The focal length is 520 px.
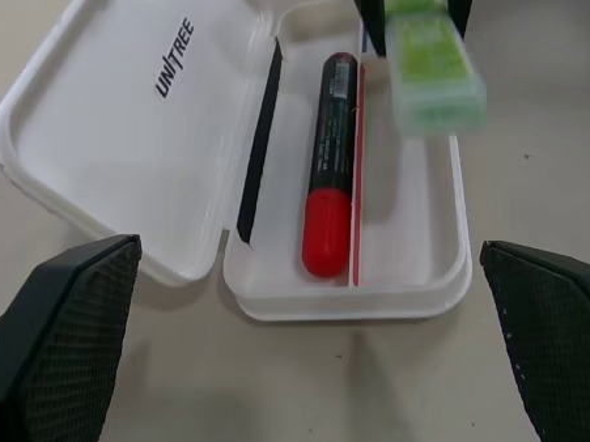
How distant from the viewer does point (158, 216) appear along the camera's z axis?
0.174 meters

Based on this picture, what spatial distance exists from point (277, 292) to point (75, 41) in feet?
0.340

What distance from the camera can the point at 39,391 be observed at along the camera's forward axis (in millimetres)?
61

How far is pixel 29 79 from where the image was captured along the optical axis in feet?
0.461

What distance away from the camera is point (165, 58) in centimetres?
19.9

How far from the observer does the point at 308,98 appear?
243mm

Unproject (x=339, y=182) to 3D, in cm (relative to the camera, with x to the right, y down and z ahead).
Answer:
(1.6, -1.4, 19.2)

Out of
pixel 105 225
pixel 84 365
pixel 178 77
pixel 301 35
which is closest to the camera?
pixel 84 365

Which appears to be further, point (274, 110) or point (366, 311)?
point (274, 110)

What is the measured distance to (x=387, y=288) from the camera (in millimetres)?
162

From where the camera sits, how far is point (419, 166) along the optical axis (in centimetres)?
20.1

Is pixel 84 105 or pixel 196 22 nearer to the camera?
pixel 84 105

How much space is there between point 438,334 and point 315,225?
0.054 m

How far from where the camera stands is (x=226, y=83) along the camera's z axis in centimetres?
23.4

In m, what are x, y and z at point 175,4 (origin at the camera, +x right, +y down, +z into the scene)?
(-0.050, -0.091, 0.214)

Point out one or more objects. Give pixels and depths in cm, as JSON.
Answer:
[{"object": "slim red marker", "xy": [329, 165], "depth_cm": 19.7}]

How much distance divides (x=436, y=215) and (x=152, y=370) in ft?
0.369
